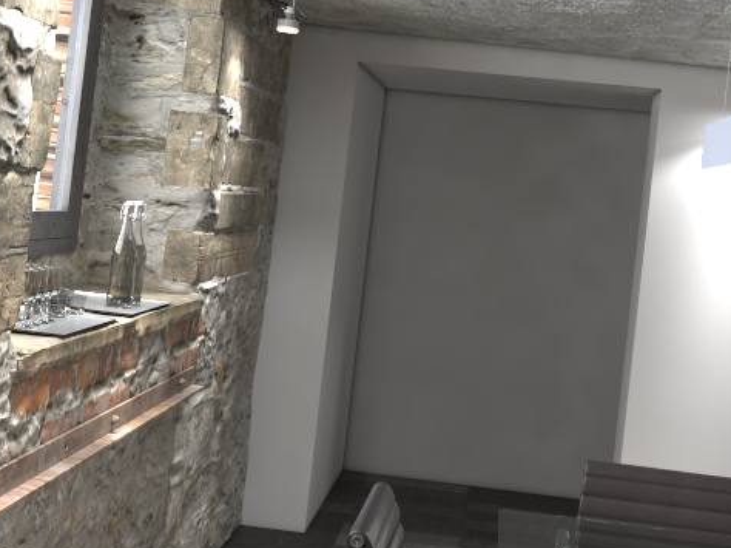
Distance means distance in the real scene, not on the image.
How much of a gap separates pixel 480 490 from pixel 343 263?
167 centimetres

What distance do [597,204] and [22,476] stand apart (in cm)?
462

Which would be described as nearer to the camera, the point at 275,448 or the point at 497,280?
the point at 275,448

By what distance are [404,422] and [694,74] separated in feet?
8.33

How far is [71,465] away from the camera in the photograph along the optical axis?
316cm

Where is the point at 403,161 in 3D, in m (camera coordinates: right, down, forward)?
(0.20, -0.59, 7.16)

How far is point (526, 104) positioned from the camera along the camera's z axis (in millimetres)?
7075

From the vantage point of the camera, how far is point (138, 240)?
3.96 metres

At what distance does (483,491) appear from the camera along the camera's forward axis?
7.10 meters

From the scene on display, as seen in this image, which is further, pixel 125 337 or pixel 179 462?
pixel 179 462

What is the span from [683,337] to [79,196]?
105 inches

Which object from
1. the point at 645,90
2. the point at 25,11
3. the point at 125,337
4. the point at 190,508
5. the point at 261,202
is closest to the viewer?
the point at 25,11

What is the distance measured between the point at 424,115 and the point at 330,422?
1.74 meters

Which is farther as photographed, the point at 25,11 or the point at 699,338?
the point at 699,338

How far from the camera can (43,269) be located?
10.7 feet

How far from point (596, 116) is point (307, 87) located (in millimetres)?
1898

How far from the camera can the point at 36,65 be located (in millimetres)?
2736

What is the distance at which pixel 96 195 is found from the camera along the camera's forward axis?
452 cm

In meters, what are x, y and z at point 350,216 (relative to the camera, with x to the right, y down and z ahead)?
(-0.07, -0.26, 6.24)

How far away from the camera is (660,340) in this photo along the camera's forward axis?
572cm

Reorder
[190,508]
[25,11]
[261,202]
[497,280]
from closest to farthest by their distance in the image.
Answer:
[25,11], [190,508], [261,202], [497,280]

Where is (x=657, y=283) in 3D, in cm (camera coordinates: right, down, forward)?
(123, 4, 571)

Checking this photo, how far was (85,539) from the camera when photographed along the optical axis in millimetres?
3597
